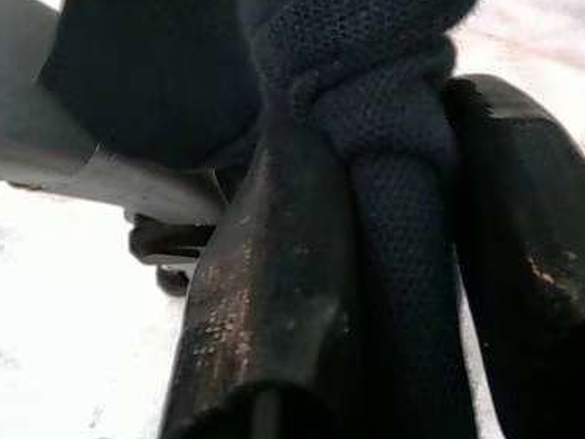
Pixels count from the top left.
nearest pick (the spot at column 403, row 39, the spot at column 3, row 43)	The spot at column 403, row 39
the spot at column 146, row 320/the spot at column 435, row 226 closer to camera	The spot at column 435, row 226
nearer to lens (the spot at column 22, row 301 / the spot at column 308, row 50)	The spot at column 308, row 50
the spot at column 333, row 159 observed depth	71 mm
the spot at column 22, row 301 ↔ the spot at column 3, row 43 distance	644 mm
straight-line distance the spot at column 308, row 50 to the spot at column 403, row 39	11 mm
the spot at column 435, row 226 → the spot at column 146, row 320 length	788 mm
